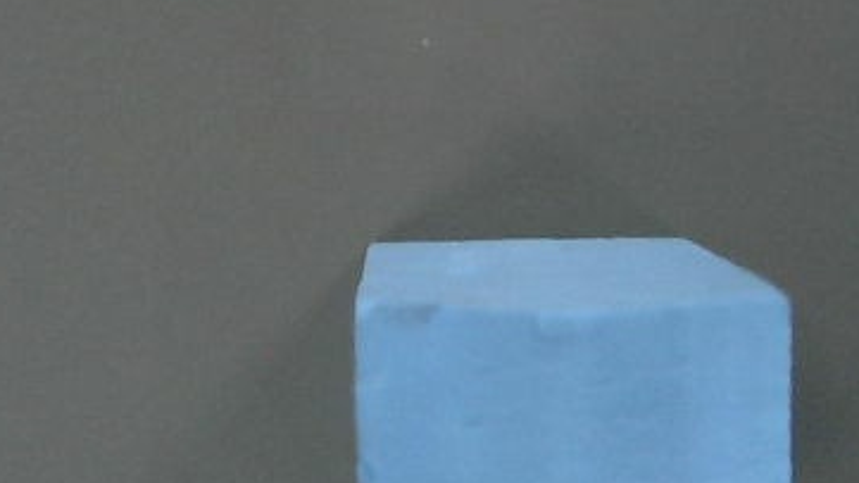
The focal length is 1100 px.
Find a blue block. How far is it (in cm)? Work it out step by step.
Position in the image: (577, 400)
Edge pixels: (360, 465), (789, 460)
Size in pixels = sqrt((789 - 360)^2 + (465 - 460)^2) = 429 px
Physical size ≈ 5.9 cm
Distance = focal length * physical size / size in pixels = 1100 * 5.9 / 429 = 15.1 cm
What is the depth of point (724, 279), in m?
0.17
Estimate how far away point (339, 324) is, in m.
0.21
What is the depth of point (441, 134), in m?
0.21
